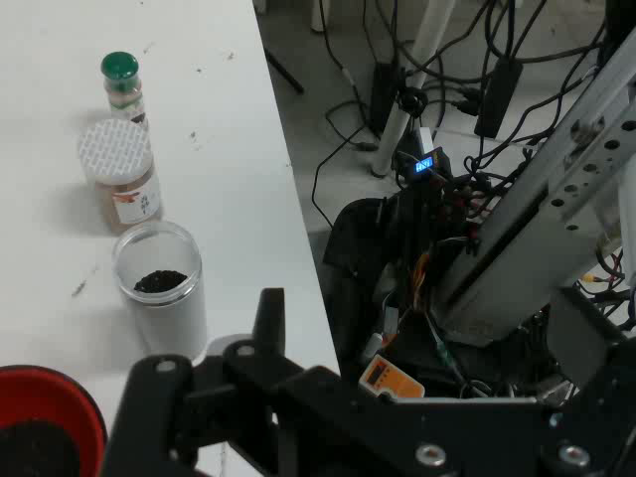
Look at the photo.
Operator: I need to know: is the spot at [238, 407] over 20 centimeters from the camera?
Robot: No
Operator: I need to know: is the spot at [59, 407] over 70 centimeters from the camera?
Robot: No
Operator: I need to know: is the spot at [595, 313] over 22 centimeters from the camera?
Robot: No
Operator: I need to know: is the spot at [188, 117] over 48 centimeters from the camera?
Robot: Yes
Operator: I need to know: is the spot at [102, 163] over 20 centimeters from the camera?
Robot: Yes
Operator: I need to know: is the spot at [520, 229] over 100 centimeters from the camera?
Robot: No
